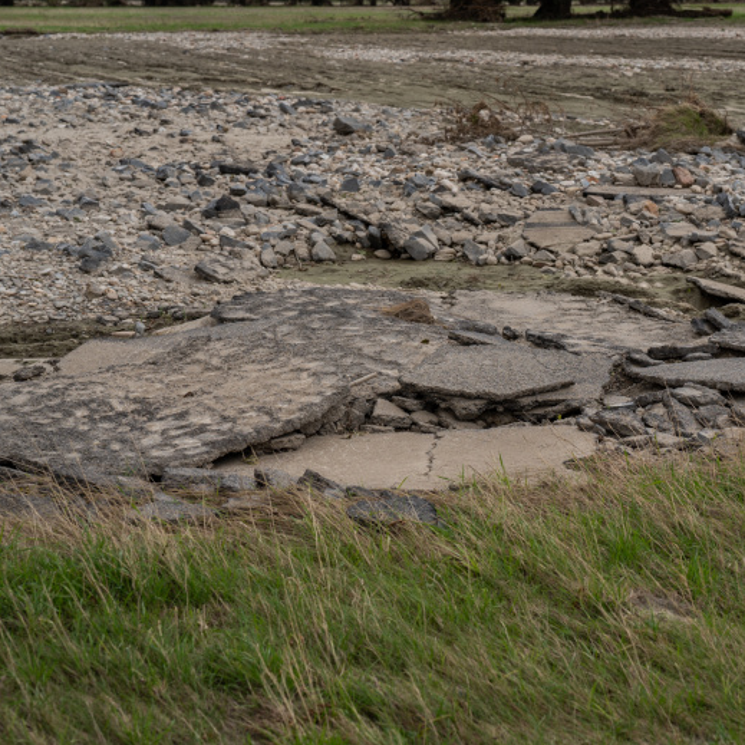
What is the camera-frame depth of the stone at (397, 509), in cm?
339.1
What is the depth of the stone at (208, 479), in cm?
396.0
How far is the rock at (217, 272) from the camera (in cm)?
725.4
